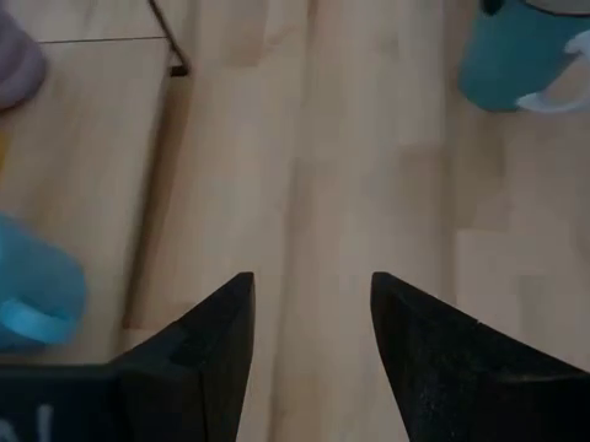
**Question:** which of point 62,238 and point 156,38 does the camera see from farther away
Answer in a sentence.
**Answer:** Of point 62,238 and point 156,38, the one farther from the camera is point 156,38.

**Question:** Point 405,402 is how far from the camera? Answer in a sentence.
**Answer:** The z-distance from the camera to point 405,402 is 0.085 m.

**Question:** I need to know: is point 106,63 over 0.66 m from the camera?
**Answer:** no

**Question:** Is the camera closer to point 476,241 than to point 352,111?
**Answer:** yes

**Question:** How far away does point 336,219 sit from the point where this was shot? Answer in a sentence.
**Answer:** The distance from the camera to point 336,219 is 0.344 m.

